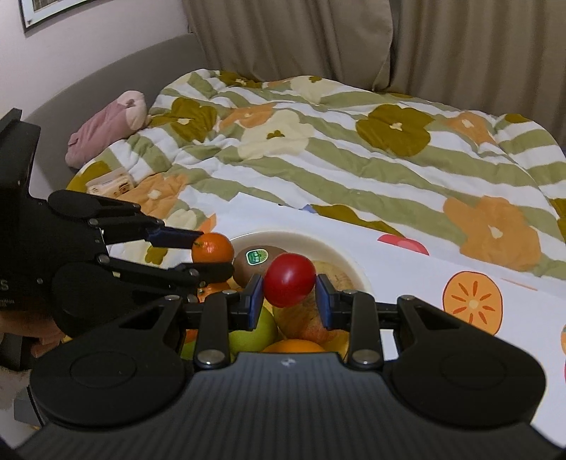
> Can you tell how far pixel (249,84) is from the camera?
Estimated at 1.282 m.
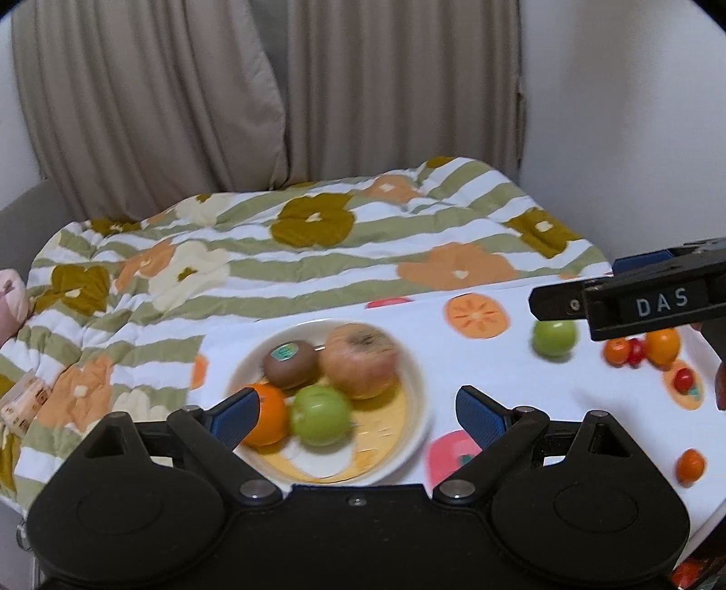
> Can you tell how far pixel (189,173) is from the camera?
Estimated at 1.139 m.
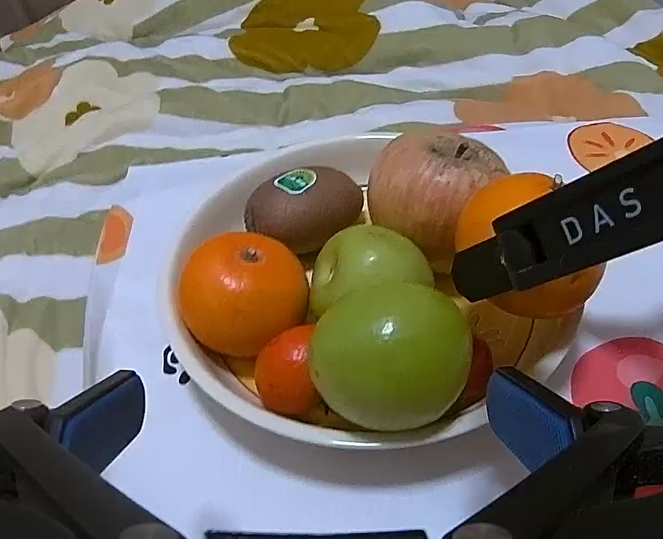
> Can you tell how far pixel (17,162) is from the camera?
Estimated at 0.738 m.
